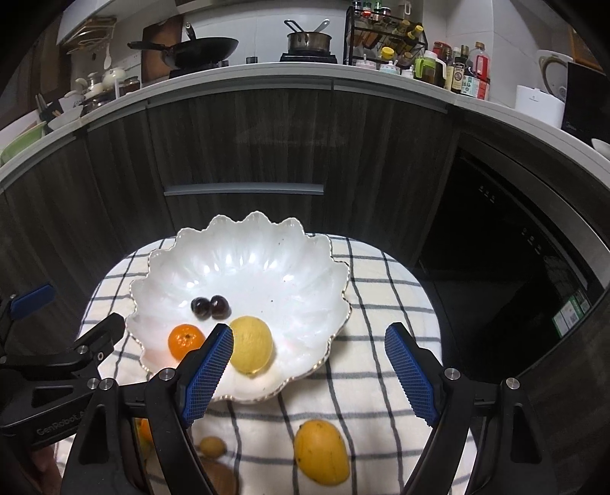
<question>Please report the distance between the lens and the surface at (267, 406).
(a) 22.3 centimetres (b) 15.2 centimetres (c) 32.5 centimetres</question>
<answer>(a) 22.3 centimetres</answer>
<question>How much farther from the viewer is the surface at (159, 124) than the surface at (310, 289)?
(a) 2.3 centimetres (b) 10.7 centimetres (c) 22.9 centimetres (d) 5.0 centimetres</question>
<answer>(c) 22.9 centimetres</answer>
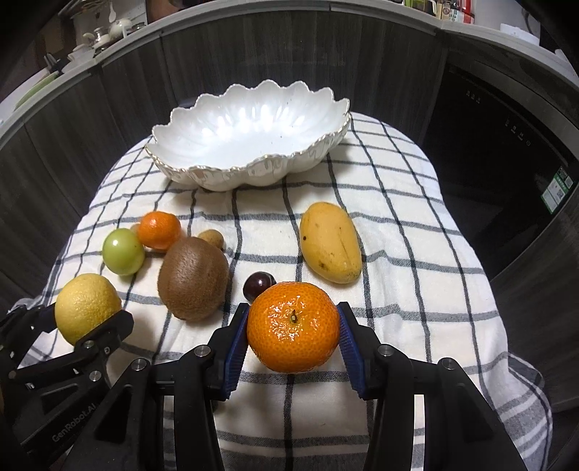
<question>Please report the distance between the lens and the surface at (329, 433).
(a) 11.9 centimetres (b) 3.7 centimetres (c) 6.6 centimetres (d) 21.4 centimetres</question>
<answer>(a) 11.9 centimetres</answer>
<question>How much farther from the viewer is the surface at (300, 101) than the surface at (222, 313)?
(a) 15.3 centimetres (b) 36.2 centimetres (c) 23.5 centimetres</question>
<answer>(a) 15.3 centimetres</answer>
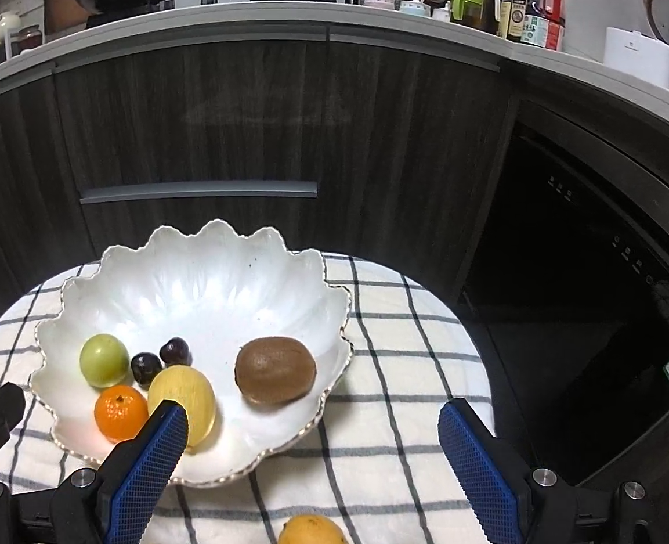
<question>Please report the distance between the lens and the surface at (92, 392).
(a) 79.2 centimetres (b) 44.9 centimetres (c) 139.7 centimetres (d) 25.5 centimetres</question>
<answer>(d) 25.5 centimetres</answer>
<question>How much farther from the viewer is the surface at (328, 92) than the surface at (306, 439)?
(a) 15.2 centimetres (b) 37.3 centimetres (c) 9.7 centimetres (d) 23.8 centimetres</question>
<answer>(b) 37.3 centimetres</answer>
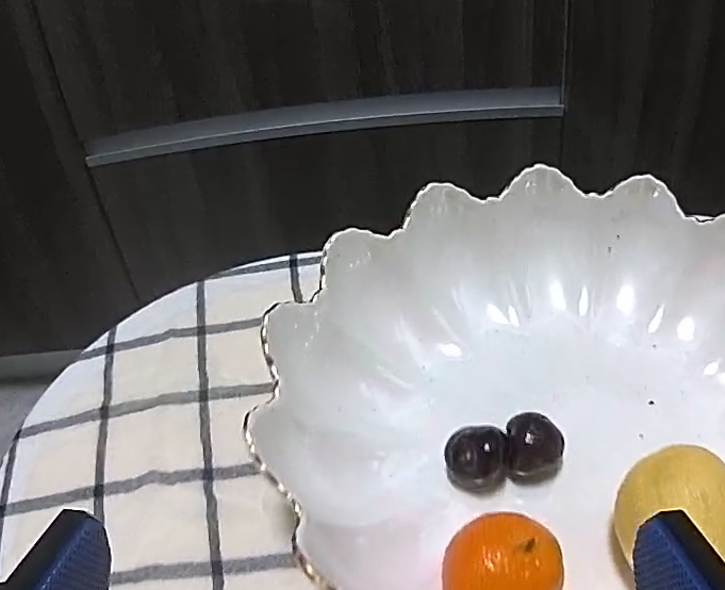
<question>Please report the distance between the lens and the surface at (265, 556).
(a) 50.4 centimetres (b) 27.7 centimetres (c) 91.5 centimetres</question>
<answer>(b) 27.7 centimetres</answer>
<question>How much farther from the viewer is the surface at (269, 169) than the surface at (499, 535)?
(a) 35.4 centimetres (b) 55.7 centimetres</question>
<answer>(b) 55.7 centimetres</answer>
